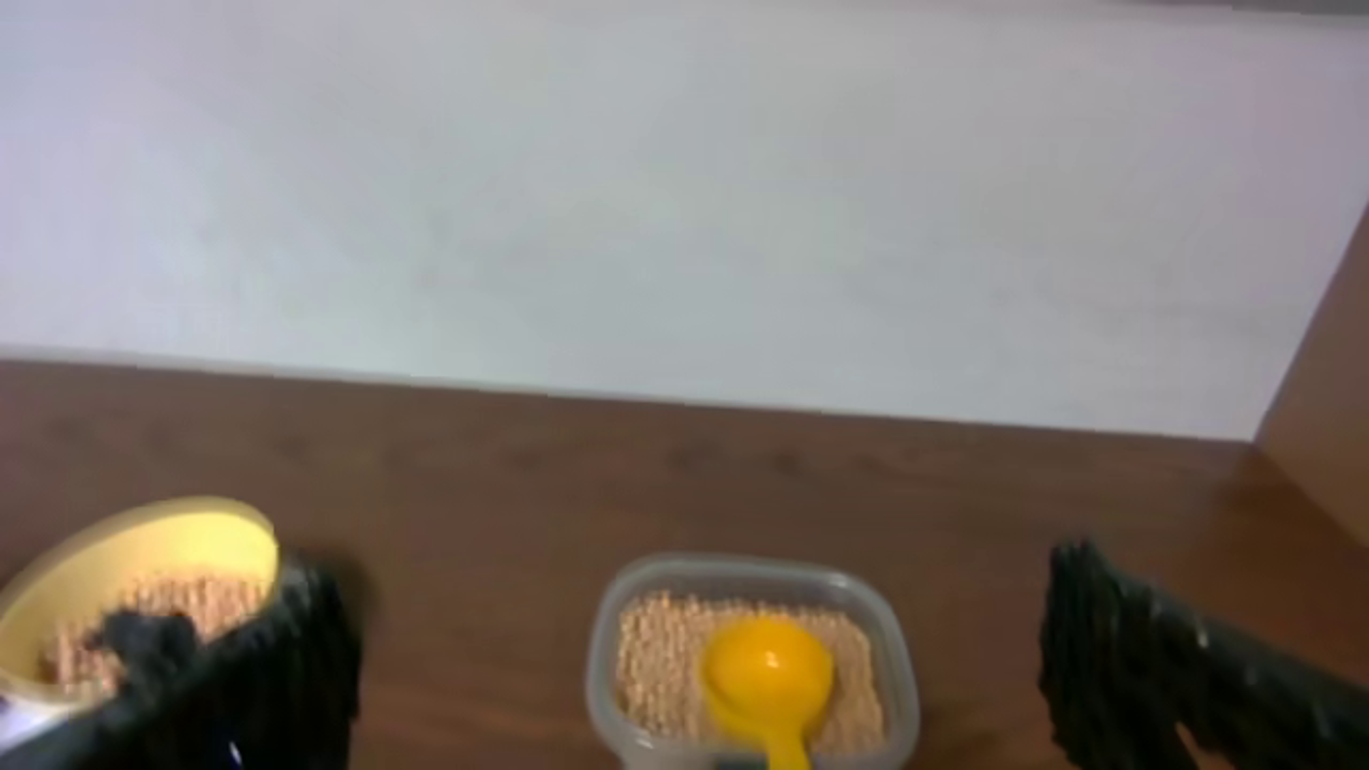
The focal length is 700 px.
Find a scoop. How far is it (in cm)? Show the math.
Pixel: (771, 674)
Opposite edges: (700, 672), (826, 706)
Apparent size = √((826 - 700)² + (706 - 672)²) = 131 px
True size ≈ 6.3 cm
Distance = focal length · true size / apparent size = 700 · 6.3 / 131 = 33.7 cm
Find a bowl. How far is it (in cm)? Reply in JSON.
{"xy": [86, 559], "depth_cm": 36.0}
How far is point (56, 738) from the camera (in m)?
0.062
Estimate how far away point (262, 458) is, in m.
0.561
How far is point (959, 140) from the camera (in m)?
0.535
